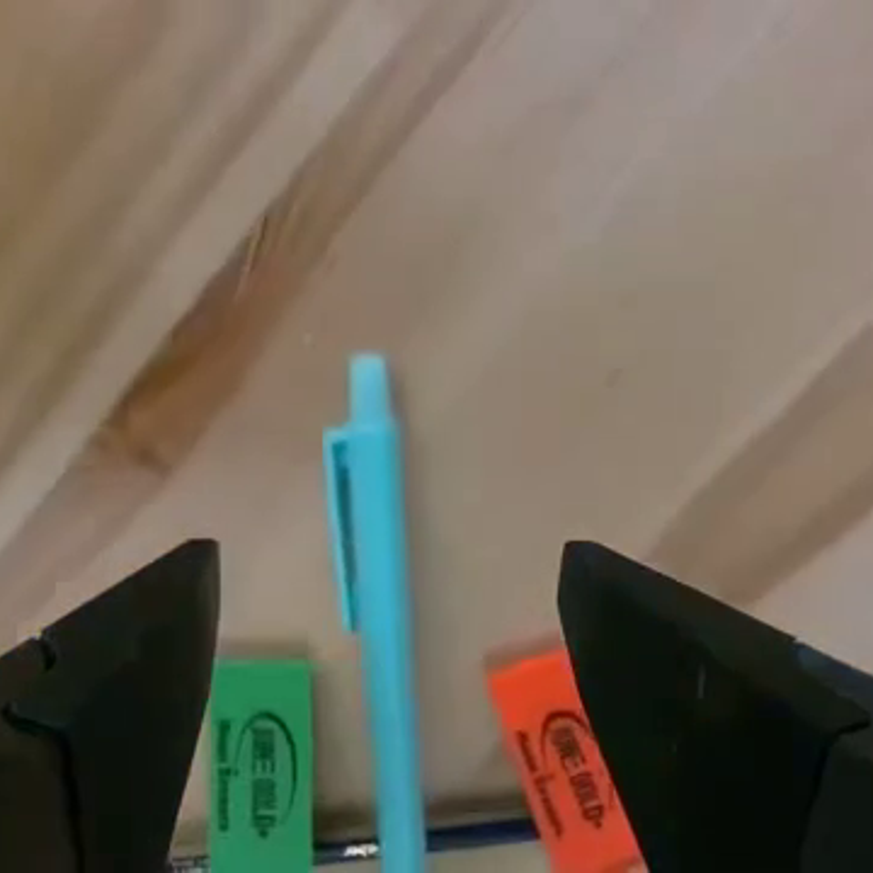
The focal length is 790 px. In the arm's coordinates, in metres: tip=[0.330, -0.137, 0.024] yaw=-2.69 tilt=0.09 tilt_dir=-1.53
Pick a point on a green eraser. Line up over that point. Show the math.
Green eraser: at (260, 702)
Going straight down, the gripper lands at: (379, 491)
Error right in the image ≈ -0.024 m
Error up in the image ≈ -0.044 m
Image right, in the arm's axes = (cos(yaw), sin(yaw)) = (cos(-2.69), sin(-2.69)) = (-0.900, -0.436)
Image up, in the arm's axes = (-sin(yaw), cos(yaw)) = (0.436, -0.900)
Move = error right · image right + error up · image up = -0.024 · (-0.900, -0.436) + (-0.044) · (0.436, -0.900) = (0.002, 0.050) m
Target = tip + move = (0.330, -0.137) + (0.002, 0.050) = (0.332, -0.087) m
Distance to move = √(0.002² + 0.050²) = 0.050 m
Already lined up (within 0.02 m)? 0.050 ≥ 0.02, so no
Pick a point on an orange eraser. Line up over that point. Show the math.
Orange eraser: at (551, 740)
Going straight down, the gripper lands at: (379, 491)
Error right in the image ≈ 0.036 m
Error up in the image ≈ -0.054 m
Image right, in the arm's axes = (cos(yaw), sin(yaw)) = (cos(-2.69), sin(-2.69)) = (-0.900, -0.436)
Image up, in the arm's axes = (-sin(yaw), cos(yaw)) = (0.436, -0.900)
Move = error right · image right + error up · image up = 0.036 · (-0.900, -0.436) + (-0.054) · (0.436, -0.900) = (-0.056, 0.033) m
Target = tip + move = (0.330, -0.137) + (-0.056, 0.033) = (0.274, -0.104) m
Distance to move = √((-0.056)² + 0.033²) = 0.065 m
Already lined up (within 0.02 m)? 0.065 ≥ 0.02, so no
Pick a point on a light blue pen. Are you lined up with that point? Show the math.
Light blue pen: at (362, 452)
Going straight down, the gripper lands at: (379, 491)
Error right in the image ≈ -0.003 m
Error up in the image ≈ 0.007 m
Image right, in the arm's axes = (cos(yaw), sin(yaw)) = (cos(-2.69), sin(-2.69)) = (-0.900, -0.436)
Image up, in the arm's axes = (-sin(yaw), cos(yaw)) = (0.436, -0.900)
Move = error right · image right + error up · image up = -0.003 · (-0.900, -0.436) + 0.007 · (0.436, -0.900) = (0.006, -0.005) m
Target = tip + move = (0.330, -0.137) + (0.006, -0.005) = (0.336, -0.142) m
Distance to move = √(0.006² + (-0.005)²) = 0.008 m
Lined up (within 0.02 m)? 0.008 < 0.02, so yes
